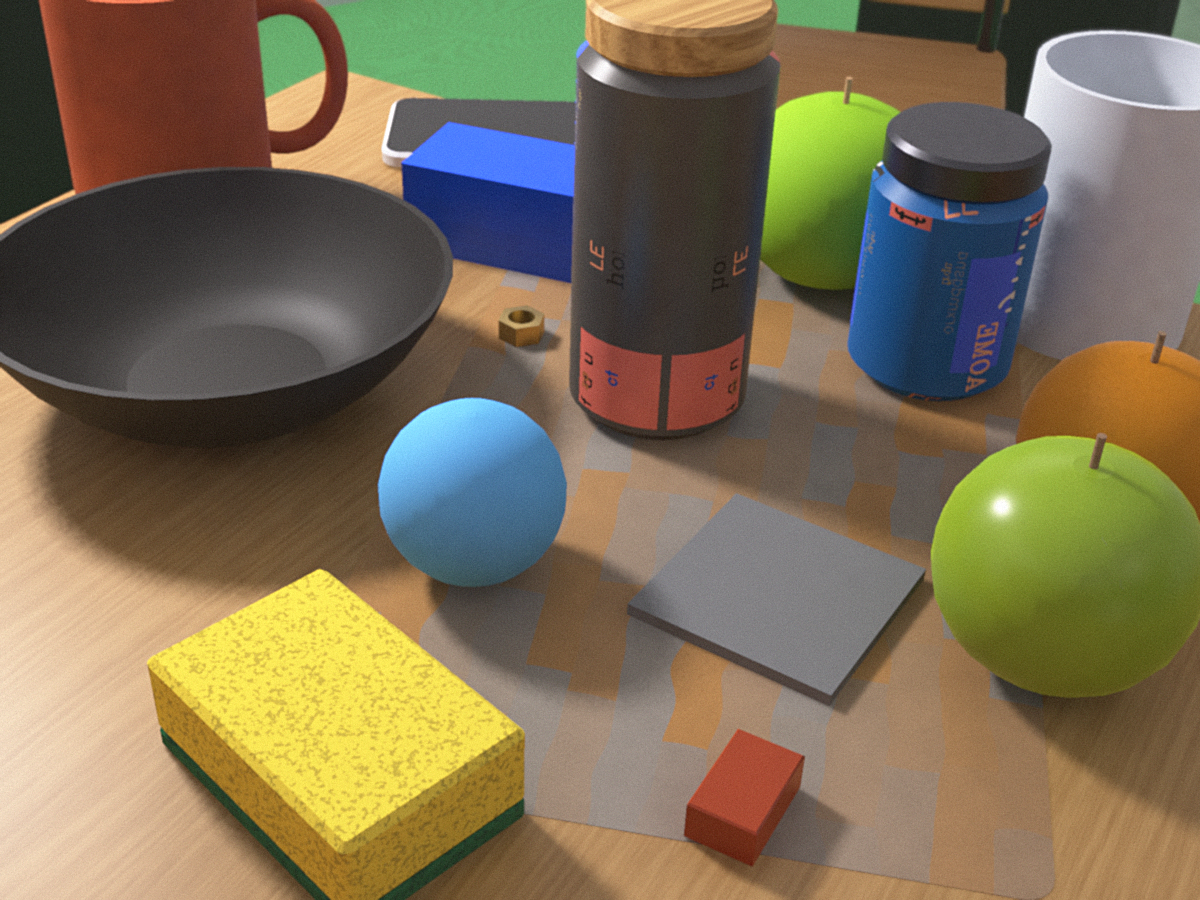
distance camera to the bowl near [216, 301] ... 0.58 m
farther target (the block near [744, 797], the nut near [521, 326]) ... the nut
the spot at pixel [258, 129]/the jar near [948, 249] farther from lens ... the spot at pixel [258, 129]
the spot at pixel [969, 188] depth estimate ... 0.50 m
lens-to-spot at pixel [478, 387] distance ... 0.55 m
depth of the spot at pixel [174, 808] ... 0.39 m
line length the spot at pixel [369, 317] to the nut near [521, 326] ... 0.06 m
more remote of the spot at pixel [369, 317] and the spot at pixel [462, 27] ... the spot at pixel [462, 27]
